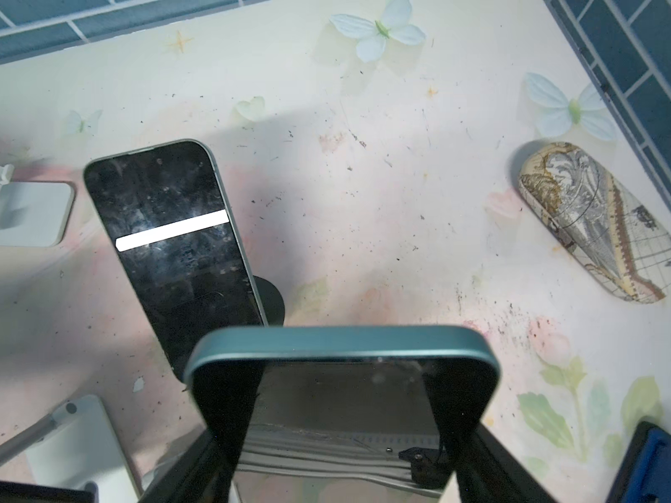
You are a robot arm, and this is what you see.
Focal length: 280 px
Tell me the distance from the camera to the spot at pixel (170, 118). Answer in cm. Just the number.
33.8
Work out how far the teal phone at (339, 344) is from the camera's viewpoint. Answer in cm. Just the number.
5.9
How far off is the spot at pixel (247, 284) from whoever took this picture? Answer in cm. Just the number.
18.9
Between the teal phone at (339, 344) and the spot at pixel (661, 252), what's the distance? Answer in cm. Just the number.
33.1
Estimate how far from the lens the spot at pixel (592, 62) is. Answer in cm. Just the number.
39.8
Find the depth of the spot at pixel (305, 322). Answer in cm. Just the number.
26.6
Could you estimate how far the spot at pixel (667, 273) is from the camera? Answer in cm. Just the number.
23.7
